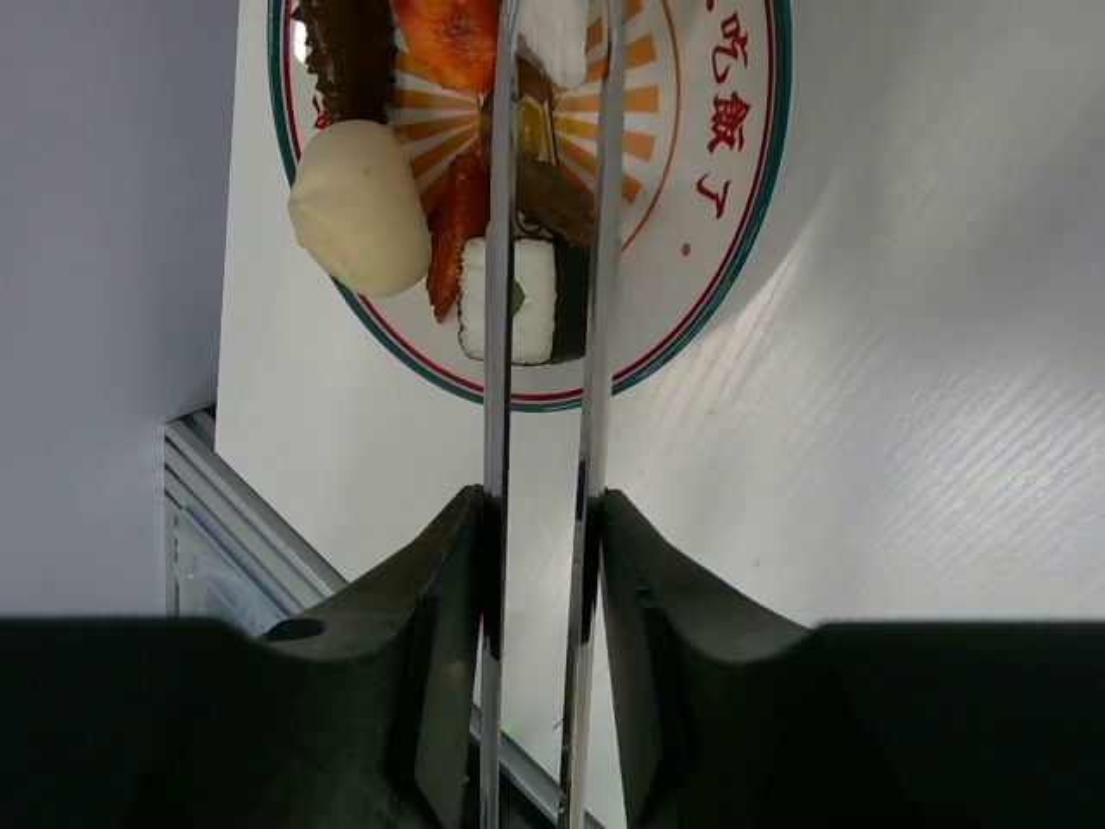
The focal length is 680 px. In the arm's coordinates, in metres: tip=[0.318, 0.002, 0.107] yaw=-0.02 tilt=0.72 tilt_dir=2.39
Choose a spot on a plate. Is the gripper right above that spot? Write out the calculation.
Plate: at (708, 61)
Going straight down, the gripper lands at: (708, 382)
Gap right in the picture ~ -0.005 m
Gap up in the picture ~ 0.095 m
Picture right, in the arm's axes = (cos(yaw), sin(yaw)) = (cos(-0.02), sin(-0.02)) = (1.000, -0.020)
Picture up, in the arm's axes = (-sin(yaw), cos(yaw)) = (0.020, 1.000)
Move = gap right * picture right + gap up * picture up = -0.005 * (1.000, -0.020) + 0.095 * (0.020, 1.000) = (-0.003, 0.095) m
Target = tip + move = (0.318, 0.002) + (-0.003, 0.095) = (0.315, 0.097) m
Distance to move = sqrt((-0.003)**2 + 0.095**2) = 0.095 m
Lined up (within 0.02 m)? 0.095 >= 0.02, so no
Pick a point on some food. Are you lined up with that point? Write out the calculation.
Food: at (354, 208)
Going straight down, the gripper lands at: (708, 382)
Gap right in the picture ~ -0.102 m
Gap up in the picture ~ 0.053 m
Picture right, in the arm's axes = (cos(yaw), sin(yaw)) = (cos(-0.02), sin(-0.02)) = (1.000, -0.020)
Picture up, in the arm's axes = (-sin(yaw), cos(yaw)) = (0.020, 1.000)
Move = gap right * picture right + gap up * picture up = -0.102 * (1.000, -0.020) + 0.053 * (0.020, 1.000) = (-0.101, 0.055) m
Target = tip + move = (0.318, 0.002) + (-0.101, 0.055) = (0.217, 0.057) m
Distance to move = sqrt((-0.101)**2 + 0.055**2) = 0.115 m
Lined up (within 0.02 m)? 0.115 >= 0.02, so no
